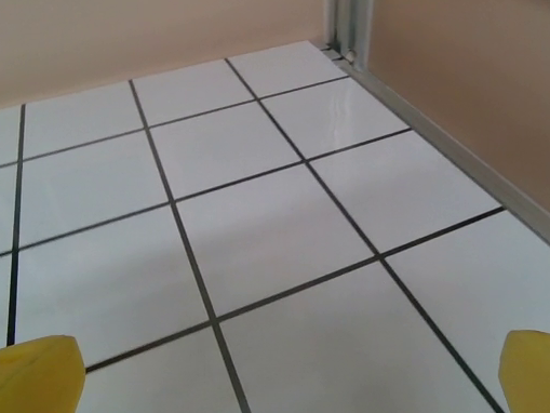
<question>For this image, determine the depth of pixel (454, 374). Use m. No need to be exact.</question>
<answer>0.19 meters</answer>
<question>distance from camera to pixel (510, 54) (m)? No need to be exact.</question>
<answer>0.31 meters</answer>
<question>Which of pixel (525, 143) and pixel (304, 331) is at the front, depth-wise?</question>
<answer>pixel (304, 331)</answer>
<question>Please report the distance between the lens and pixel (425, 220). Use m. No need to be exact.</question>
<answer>0.27 meters</answer>
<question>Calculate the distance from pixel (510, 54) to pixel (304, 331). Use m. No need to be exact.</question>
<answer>0.26 meters</answer>
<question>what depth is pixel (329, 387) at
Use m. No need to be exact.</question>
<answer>0.19 meters</answer>
